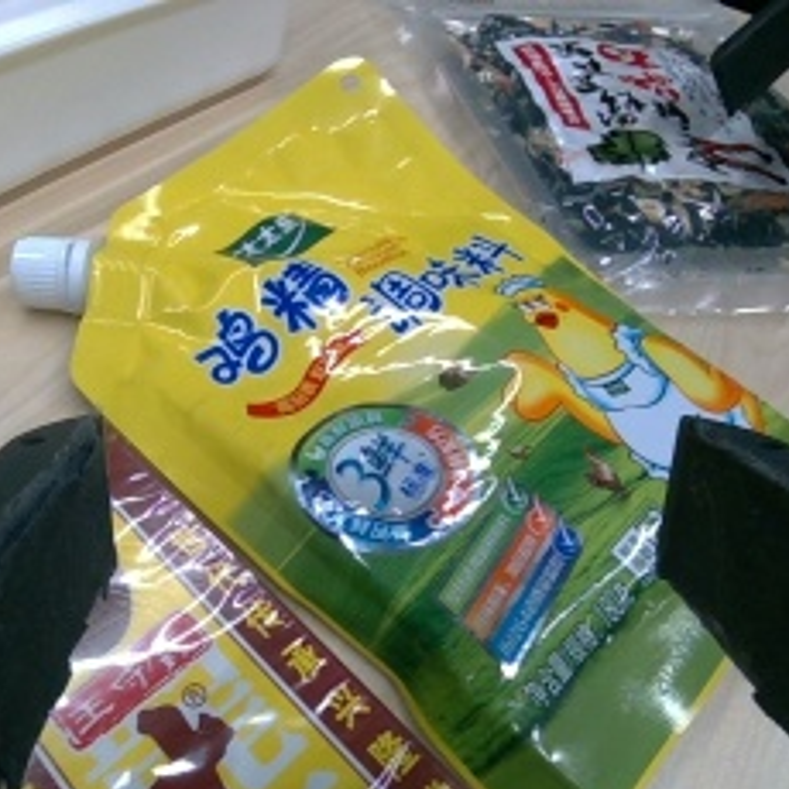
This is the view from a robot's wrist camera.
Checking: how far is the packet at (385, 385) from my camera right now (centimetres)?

Around 18.6 cm.

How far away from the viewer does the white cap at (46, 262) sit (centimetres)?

Around 20.0 cm.

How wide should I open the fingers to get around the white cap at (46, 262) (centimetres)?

Around 2.1 cm.

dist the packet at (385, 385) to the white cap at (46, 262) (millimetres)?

Around 97 mm.

